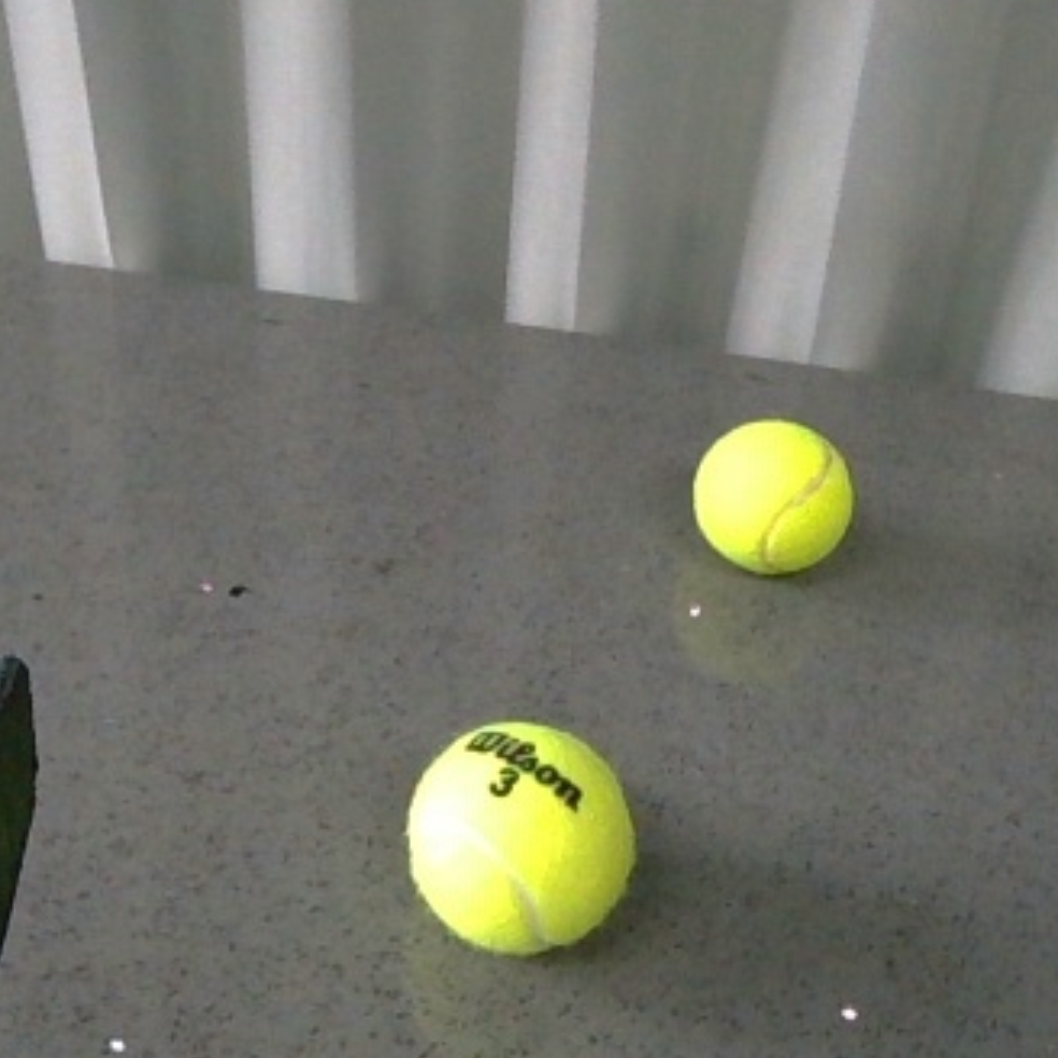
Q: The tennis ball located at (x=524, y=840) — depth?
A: 14.2 inches.
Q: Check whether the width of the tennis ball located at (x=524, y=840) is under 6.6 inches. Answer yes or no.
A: Yes.
